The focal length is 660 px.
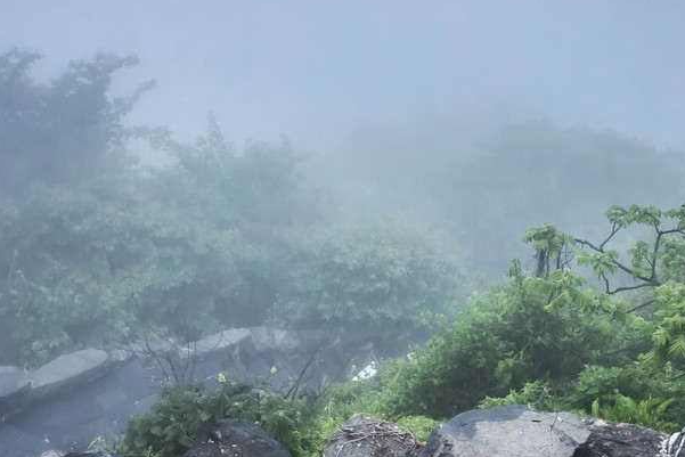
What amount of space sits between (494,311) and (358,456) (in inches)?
93.8

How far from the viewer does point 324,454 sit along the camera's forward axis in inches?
108

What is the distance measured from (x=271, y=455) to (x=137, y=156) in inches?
575

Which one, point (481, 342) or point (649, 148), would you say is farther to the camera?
point (649, 148)

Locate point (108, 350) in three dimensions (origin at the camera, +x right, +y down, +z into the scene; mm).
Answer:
(-3757, 1974, 10485)

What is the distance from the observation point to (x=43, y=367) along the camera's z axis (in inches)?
369

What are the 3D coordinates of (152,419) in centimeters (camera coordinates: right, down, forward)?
(-107, 108, 364)

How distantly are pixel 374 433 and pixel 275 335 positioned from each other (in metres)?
9.82

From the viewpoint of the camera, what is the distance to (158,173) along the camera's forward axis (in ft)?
51.7

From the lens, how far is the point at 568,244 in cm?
464

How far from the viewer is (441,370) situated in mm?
4627

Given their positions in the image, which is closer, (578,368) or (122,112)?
(578,368)

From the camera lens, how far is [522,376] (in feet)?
14.5

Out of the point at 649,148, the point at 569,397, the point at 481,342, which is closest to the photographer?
the point at 569,397

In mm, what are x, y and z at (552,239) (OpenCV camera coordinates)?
(1402, 85, 4454)

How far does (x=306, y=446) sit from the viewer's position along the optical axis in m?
3.64

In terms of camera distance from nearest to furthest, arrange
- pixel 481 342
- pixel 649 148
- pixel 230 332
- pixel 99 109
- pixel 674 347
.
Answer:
pixel 674 347, pixel 481 342, pixel 230 332, pixel 99 109, pixel 649 148

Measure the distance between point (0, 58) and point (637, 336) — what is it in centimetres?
1479

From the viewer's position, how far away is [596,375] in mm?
3785

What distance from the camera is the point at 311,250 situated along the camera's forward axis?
46.1 feet

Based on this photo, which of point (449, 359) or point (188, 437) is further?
point (449, 359)

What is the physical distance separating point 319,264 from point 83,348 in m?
4.66

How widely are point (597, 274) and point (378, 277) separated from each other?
885cm
